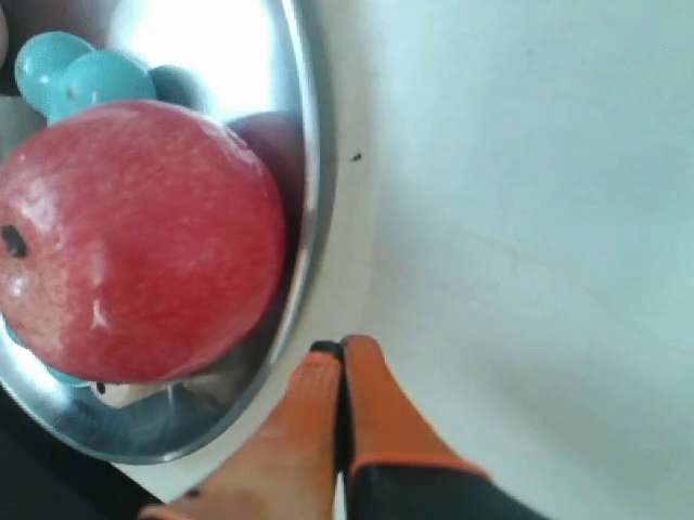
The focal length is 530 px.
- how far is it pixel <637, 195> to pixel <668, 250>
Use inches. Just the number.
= 0.5
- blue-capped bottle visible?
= no
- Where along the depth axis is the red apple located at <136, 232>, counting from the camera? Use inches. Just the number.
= 4.7
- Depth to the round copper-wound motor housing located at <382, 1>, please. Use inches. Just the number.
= not in view
